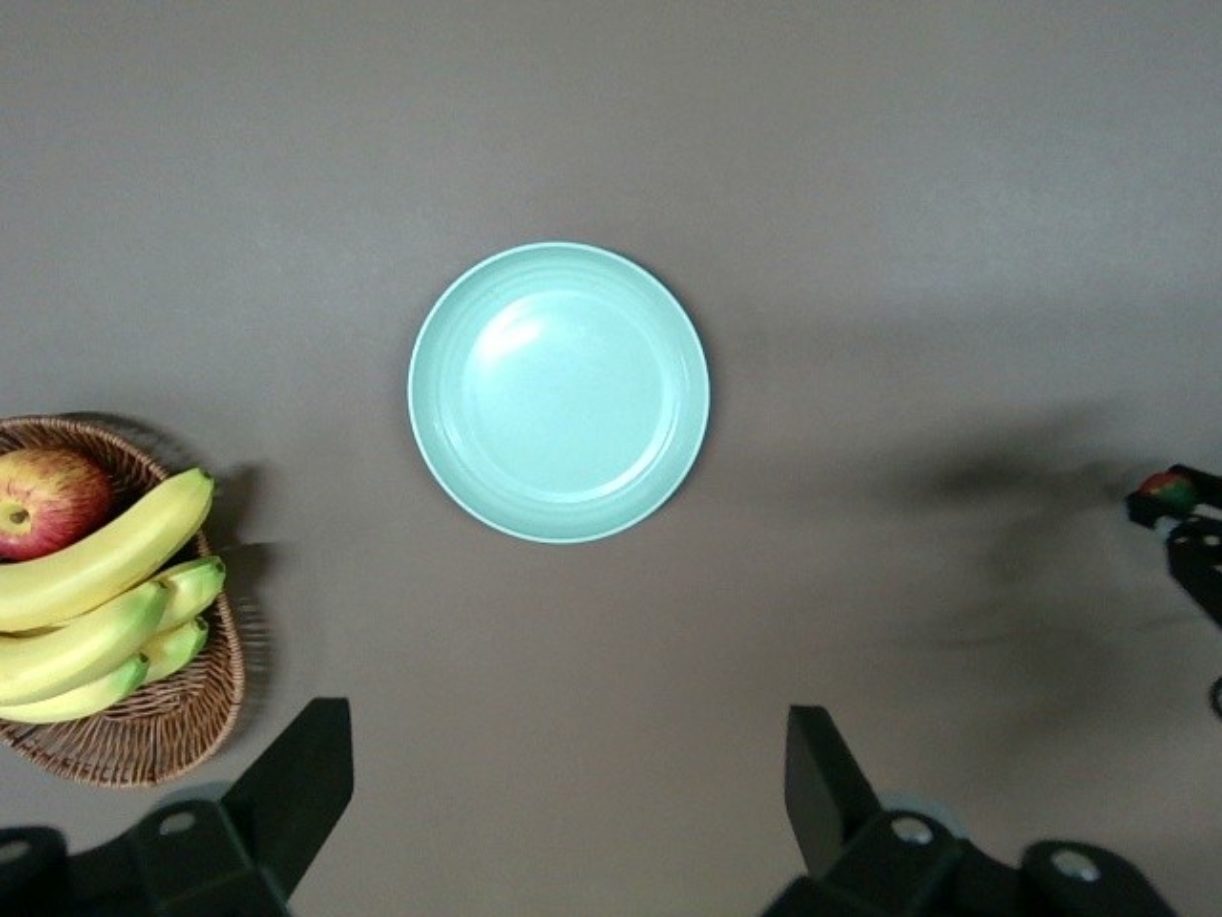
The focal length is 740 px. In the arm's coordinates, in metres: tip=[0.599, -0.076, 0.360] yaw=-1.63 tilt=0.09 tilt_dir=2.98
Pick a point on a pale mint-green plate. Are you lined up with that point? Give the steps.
Pale mint-green plate: at (558, 390)
Going straight down, the gripper lands at: (606, 468)
Gap right in the image ≈ -0.031 m
Gap up in the image ≈ 0.054 m
Image right, in the arm's axes = (cos(yaw), sin(yaw)) = (cos(-1.63), sin(-1.63)) = (-0.059, -0.998)
Image up, in the arm's axes = (-sin(yaw), cos(yaw)) = (0.998, -0.059)
Move = gap right × image right + gap up × image up = -0.031 × (-0.059, -0.998) + 0.054 × (0.998, -0.059) = (0.056, 0.028) m
Goal = tip + move = (0.599, -0.076) + (0.056, 0.028) = (0.655, -0.048) m
Distance to move = √(0.056² + 0.028²) = 0.063 m
Lined up (within 0.02 m)? 0.063 ≥ 0.02, so no
